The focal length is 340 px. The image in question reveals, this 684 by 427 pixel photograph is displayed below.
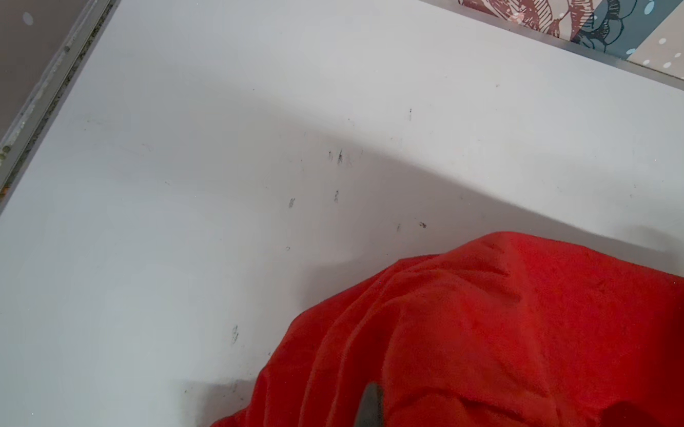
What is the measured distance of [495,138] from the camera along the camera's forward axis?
354 mm

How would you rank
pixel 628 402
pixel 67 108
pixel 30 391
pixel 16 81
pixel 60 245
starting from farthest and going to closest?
pixel 16 81 → pixel 67 108 → pixel 60 245 → pixel 30 391 → pixel 628 402

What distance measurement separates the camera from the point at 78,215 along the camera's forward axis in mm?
296

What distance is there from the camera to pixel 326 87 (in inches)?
13.81

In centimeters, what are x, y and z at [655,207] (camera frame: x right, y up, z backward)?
(35.4, 0.6, -35.0)

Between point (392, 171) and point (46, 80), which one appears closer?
point (392, 171)

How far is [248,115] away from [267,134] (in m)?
0.024

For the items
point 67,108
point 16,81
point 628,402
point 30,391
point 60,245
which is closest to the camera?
point 628,402

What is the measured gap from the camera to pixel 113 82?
12.99 inches

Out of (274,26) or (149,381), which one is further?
(274,26)

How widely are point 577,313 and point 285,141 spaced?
0.280m

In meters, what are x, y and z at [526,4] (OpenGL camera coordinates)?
(0.237, 0.252, -0.410)

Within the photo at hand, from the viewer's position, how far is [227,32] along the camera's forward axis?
1.170ft

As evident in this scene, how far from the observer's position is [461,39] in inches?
15.22

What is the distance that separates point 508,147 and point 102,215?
14.82 inches

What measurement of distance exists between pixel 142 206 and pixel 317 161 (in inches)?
5.72

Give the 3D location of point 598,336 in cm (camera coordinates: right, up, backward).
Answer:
(19.4, -8.7, -24.3)

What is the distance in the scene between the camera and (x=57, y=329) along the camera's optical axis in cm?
27.4

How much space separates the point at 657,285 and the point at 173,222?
0.392m

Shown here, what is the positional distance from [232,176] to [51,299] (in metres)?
0.148

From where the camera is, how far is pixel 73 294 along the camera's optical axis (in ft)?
0.921

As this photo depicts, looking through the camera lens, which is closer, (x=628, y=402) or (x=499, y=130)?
(x=628, y=402)

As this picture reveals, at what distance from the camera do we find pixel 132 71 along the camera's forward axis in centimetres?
33.5
